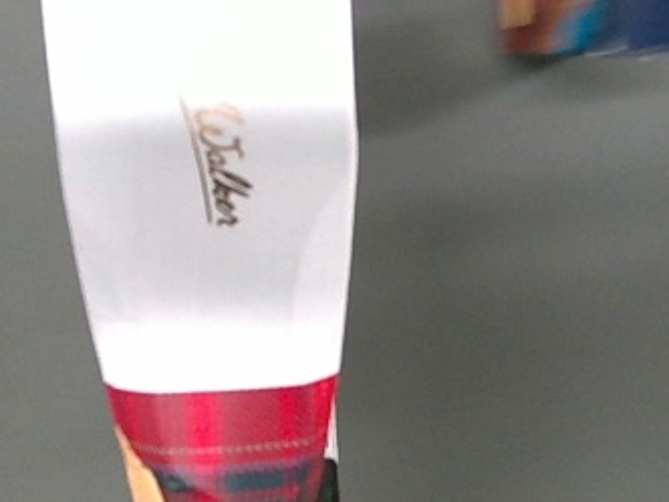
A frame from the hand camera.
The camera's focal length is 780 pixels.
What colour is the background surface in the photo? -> The background surface is grey.
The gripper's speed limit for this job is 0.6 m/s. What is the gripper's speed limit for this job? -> The gripper's speed limit is 0.6 m/s.
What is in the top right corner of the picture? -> It is a blurry object with brown, blue and orange parts, too unclear to name.
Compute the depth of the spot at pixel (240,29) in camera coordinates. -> 9.4 centimeters.
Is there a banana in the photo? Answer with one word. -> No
